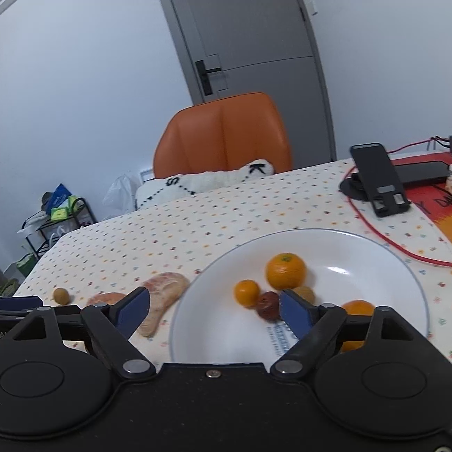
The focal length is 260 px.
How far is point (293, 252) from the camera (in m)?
0.26
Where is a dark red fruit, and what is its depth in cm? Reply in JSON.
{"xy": [268, 304], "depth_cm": 21.2}
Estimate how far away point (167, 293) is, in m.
0.28
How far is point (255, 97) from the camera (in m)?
0.71
